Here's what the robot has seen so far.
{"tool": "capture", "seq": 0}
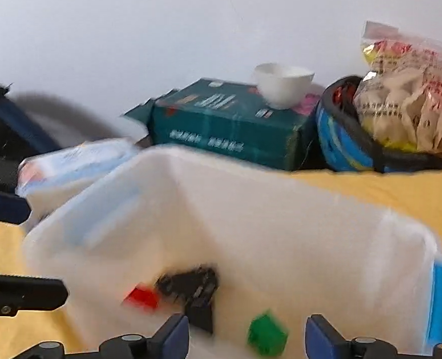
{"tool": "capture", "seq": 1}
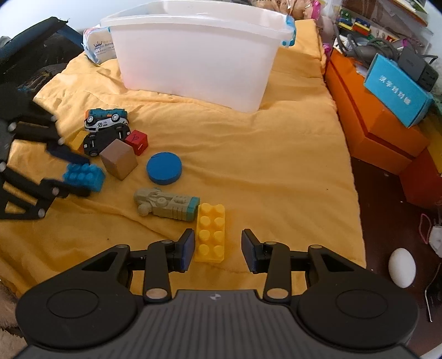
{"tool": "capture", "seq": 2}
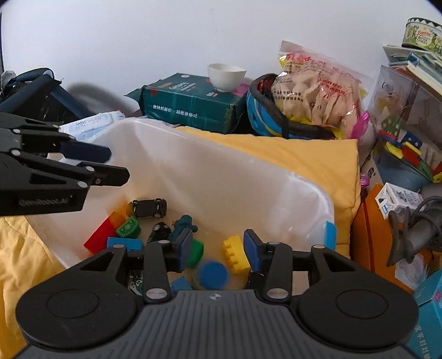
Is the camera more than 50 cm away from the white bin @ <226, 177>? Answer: no
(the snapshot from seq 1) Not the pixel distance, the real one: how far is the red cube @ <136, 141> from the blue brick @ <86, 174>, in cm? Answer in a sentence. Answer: From the red cube @ <136, 141> to the blue brick @ <86, 174> it is 6.6 cm.
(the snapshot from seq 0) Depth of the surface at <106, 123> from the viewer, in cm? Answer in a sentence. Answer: From the look of it, the surface at <106, 123> is 91.8 cm from the camera.
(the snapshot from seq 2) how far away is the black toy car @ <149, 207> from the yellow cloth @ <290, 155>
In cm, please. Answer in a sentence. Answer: Going straight from the yellow cloth @ <290, 155> to the black toy car @ <149, 207> covers 24.9 cm.
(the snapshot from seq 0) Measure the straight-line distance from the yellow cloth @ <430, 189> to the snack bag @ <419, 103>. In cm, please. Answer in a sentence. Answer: The straight-line distance between the yellow cloth @ <430, 189> and the snack bag @ <419, 103> is 13.1 cm.
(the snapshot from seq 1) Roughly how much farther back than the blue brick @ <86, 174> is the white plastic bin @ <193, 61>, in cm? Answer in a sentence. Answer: The camera's distance to the white plastic bin @ <193, 61> is greater than its distance to the blue brick @ <86, 174> by 4.9 cm.
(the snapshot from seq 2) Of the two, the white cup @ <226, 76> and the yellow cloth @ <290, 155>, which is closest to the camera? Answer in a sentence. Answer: Between the white cup @ <226, 76> and the yellow cloth @ <290, 155>, the one closer to the camera is the yellow cloth.
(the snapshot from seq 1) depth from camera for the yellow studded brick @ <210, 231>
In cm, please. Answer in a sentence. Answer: From where the picture was taken, the yellow studded brick @ <210, 231> is about 16.8 cm away.
